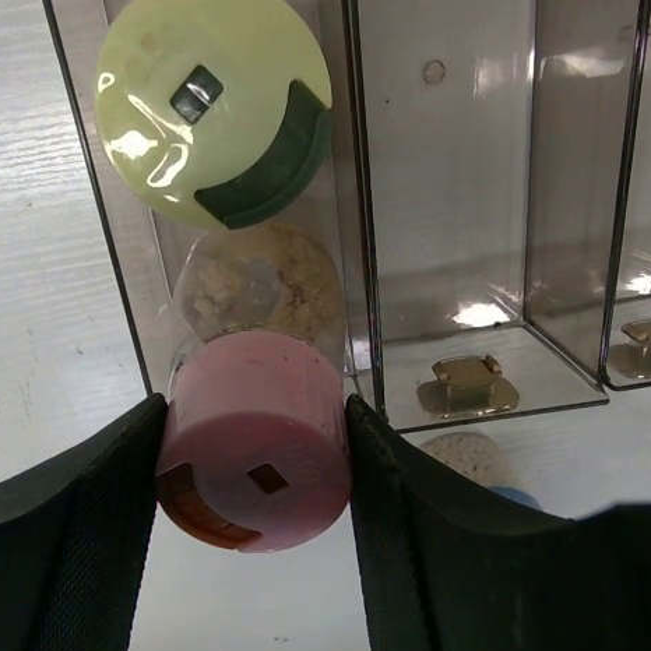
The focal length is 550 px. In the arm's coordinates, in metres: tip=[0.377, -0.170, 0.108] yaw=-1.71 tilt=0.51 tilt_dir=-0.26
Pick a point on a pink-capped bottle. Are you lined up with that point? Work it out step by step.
Pink-capped bottle: at (254, 464)
Where the gripper would land: (253, 401)
Gap right in the picture ≈ 0.000 m
Gap up in the picture ≈ 0.002 m
Picture right, in the arm's axes = (cos(yaw), sin(yaw)) = (cos(-1.71), sin(-1.71)) = (-0.139, -0.990)
Picture up, in the arm's axes = (-sin(yaw), cos(yaw)) = (0.990, -0.139)
Move = gap right * picture right + gap up * picture up = 0.000 * (-0.139, -0.990) + 0.002 * (0.990, -0.139) = (0.002, 0.000) m
New position = tip + move = (0.377, -0.170) + (0.002, 0.000) = (0.379, -0.170) m
Length of the move = sqrt(0.002^2 + 0.000^2) = 0.002 m
Lined up (within 0.02 m)? 0.002 < 0.02, so yes
